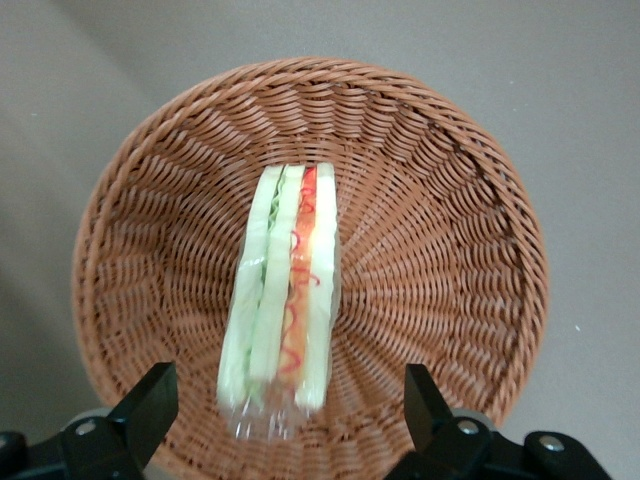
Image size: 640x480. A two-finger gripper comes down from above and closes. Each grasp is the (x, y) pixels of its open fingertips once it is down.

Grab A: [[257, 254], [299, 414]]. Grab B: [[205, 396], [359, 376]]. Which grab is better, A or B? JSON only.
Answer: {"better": "B", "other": "slips"}

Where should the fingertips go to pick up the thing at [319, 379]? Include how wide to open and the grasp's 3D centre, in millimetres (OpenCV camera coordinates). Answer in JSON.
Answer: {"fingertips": [[193, 325], [365, 329]], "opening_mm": 87, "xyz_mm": [-22, 41, 196]}

